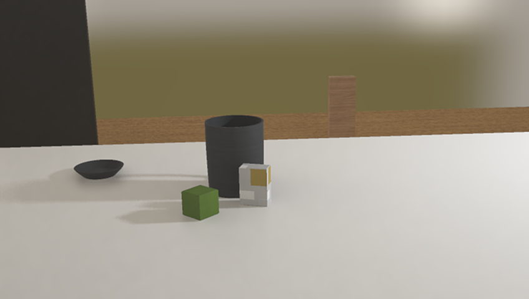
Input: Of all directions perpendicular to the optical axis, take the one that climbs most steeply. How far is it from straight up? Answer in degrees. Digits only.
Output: 15
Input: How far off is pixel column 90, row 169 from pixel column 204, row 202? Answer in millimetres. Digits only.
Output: 282
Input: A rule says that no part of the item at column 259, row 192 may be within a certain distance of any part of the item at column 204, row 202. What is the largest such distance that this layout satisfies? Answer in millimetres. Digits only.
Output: 39
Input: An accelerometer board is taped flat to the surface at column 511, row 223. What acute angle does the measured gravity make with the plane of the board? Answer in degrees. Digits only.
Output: 90
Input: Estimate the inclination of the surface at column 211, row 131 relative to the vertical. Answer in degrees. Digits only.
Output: 0
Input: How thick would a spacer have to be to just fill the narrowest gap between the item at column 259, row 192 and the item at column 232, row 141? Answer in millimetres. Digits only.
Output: 7
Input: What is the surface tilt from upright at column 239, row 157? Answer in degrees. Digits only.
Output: 1
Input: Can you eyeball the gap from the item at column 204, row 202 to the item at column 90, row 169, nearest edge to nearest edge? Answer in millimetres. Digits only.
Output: 188
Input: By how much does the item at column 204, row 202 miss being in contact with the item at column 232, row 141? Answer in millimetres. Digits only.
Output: 44
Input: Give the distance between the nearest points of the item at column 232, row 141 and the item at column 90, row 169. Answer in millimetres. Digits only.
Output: 148
